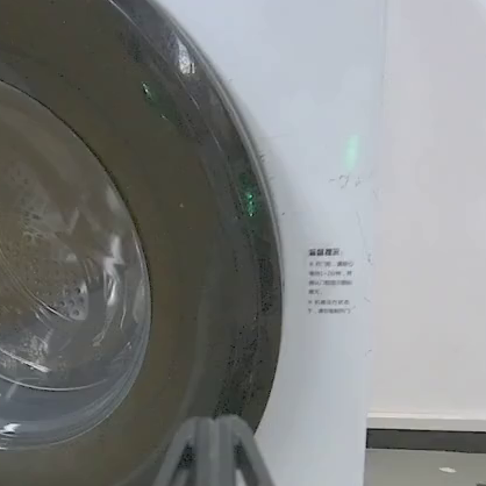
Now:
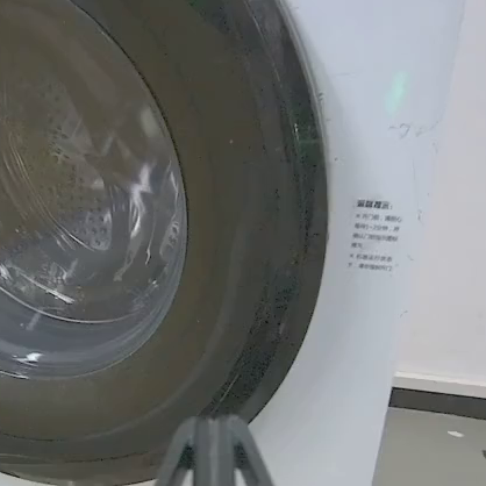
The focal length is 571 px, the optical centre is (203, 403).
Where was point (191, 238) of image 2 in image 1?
[155, 299]
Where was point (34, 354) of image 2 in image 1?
[12, 424]
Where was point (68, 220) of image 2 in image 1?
[45, 294]
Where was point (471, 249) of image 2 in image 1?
[437, 288]
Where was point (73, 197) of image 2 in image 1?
[49, 271]
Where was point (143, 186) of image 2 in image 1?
[115, 257]
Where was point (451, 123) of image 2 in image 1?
[402, 174]
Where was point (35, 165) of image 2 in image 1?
[4, 244]
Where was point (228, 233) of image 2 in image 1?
[190, 290]
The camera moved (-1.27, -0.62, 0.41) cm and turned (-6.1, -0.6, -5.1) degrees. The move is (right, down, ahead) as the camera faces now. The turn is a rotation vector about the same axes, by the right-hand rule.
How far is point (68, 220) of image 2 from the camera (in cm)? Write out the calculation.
In image 1: (45, 294)
Lens distortion: small
Corrected for the turn = (45, 294) rotated by (6.1, 0.6, 5.1) degrees = (60, 216)
Disparity in x = 60 - 68 = -8 px, too small to triangulate
Depth ≈ 48.5 cm
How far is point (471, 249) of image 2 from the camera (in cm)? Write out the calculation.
In image 1: (437, 288)
Lens distortion: small
Corrected for the turn = (437, 288) rotated by (6.1, 0.6, 5.1) degrees = (463, 245)
Disparity in x = 463 - 471 = -8 px, too small to triangulate
Depth ≈ 84.7 cm
